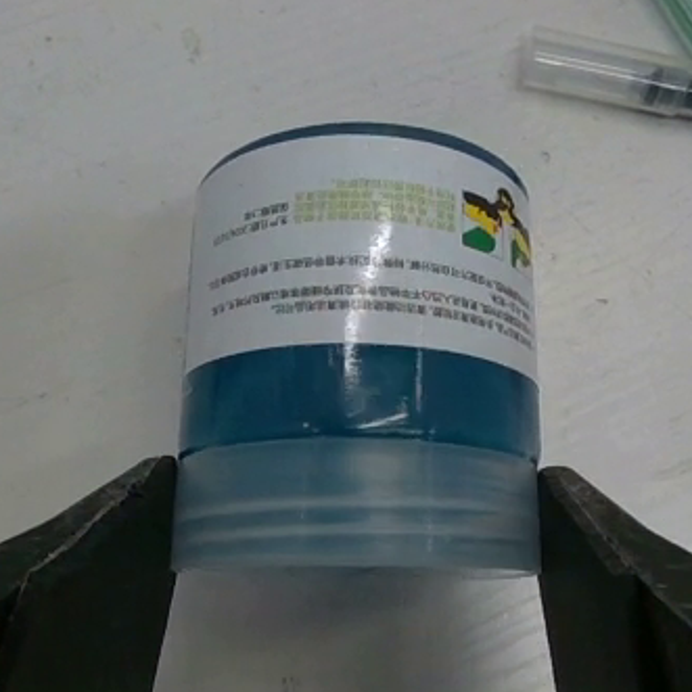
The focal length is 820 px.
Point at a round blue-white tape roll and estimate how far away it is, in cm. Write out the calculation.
Location: (358, 343)
Edge pixels: (355, 567), (364, 123)
Span in pixels = sqrt((364 - 355)^2 + (567 - 123)^2) = 444 px
Actual span: about 7.0 cm
Distance from the camera = focal length * actual span / span in pixels = 820 * 7.0 / 444 = 12.9 cm
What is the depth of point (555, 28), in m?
0.205
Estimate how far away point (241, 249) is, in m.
0.133
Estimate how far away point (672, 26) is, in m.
0.208
